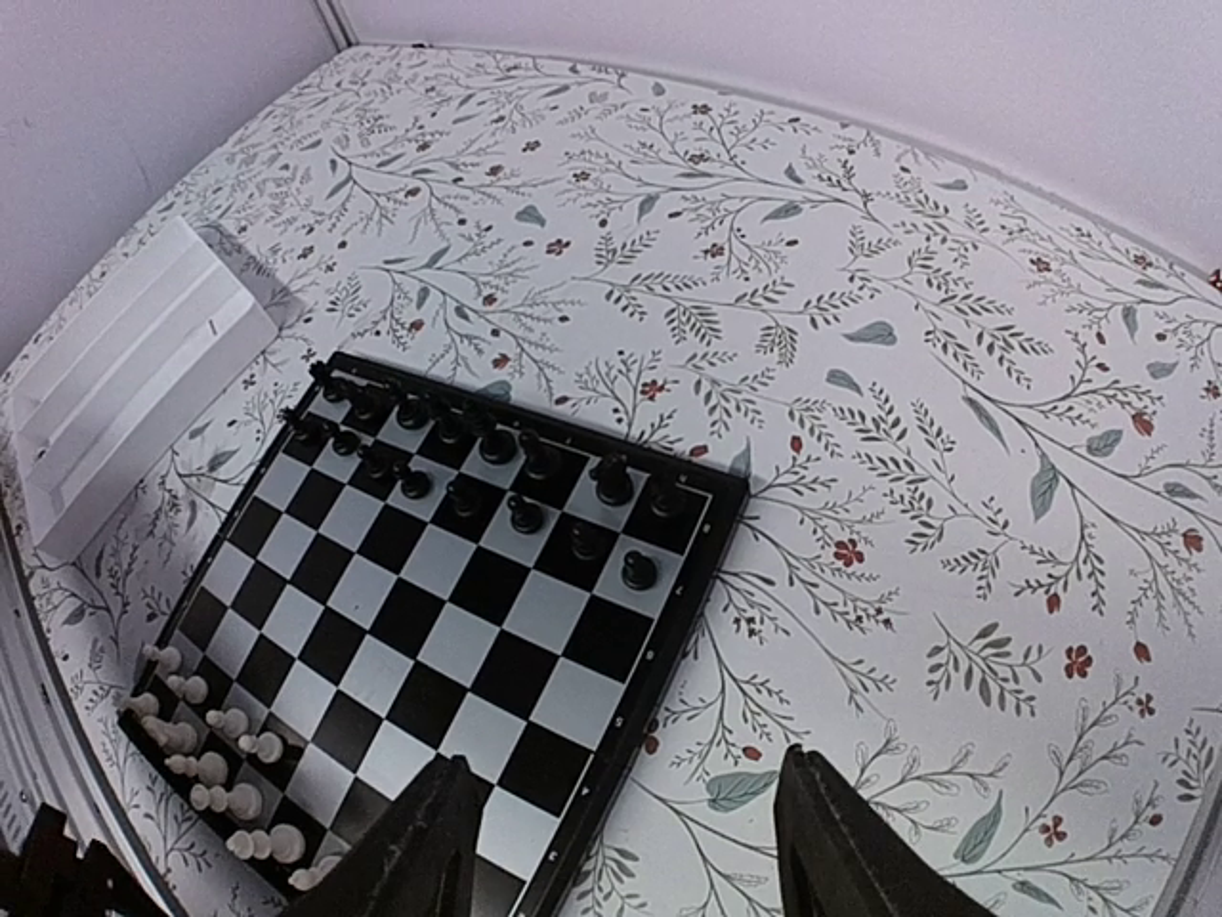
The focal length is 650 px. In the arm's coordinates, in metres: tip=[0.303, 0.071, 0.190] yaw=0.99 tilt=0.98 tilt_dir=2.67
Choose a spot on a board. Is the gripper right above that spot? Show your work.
Board: pixel (384, 629)
Going straight down, the gripper lands at: (694, 792)
Offset right in the image ≈ -0.143 m
Offset up in the image ≈ 0.076 m
Image right, in the arm's axes = (cos(yaw), sin(yaw)) = (cos(0.99), sin(0.99)) = (0.549, 0.836)
Image up, in the arm's axes = (-sin(yaw), cos(yaw)) = (-0.836, 0.549)
Move = offset right × image right + offset up × image up = -0.143 × (0.549, 0.836) + 0.076 × (-0.836, 0.549) = (-0.142, -0.078) m
Target = tip + move = (0.303, 0.071) + (-0.142, -0.078) = (0.161, -0.007) m
Distance to move = √((-0.142)² + (-0.078)²) = 0.162 m
Lined up (within 0.02 m)? 0.162 ≥ 0.02, so no
